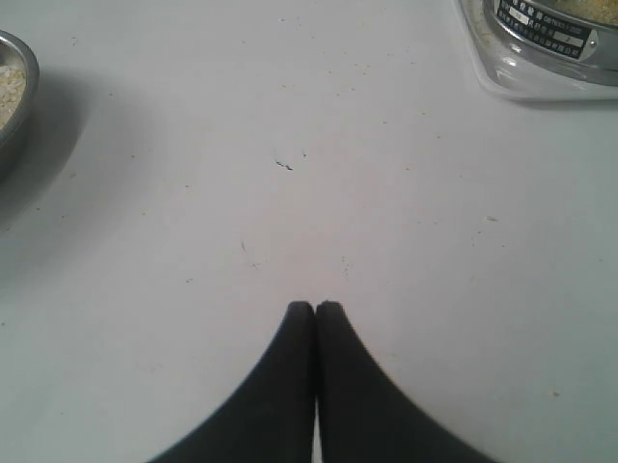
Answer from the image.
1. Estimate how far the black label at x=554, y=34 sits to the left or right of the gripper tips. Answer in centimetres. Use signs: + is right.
17.8
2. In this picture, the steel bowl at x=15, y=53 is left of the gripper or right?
left
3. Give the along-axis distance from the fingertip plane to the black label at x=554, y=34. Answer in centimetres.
27.0
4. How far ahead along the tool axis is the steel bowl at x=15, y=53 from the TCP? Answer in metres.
0.273
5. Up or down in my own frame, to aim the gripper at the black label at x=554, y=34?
up
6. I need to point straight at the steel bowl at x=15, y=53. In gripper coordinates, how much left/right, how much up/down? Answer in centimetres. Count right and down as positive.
-21.8, -5.6
